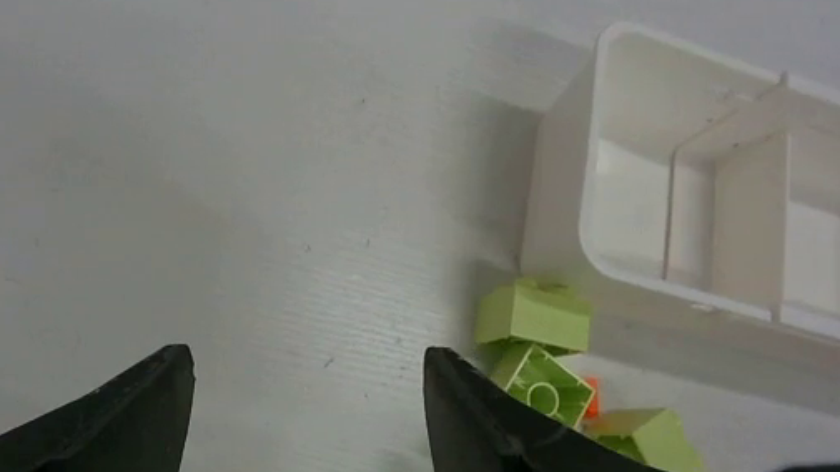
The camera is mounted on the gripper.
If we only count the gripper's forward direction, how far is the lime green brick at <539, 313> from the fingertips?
Something like 2.4 in.

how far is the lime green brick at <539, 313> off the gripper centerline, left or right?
It's 3.1 in to the right.

